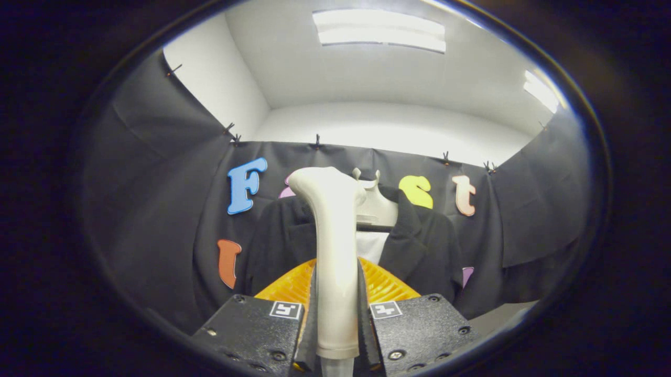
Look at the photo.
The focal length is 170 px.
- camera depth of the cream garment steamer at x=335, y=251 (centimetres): 11.5
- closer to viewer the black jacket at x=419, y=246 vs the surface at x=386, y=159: black jacket at x=419, y=246
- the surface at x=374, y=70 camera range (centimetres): 128.3
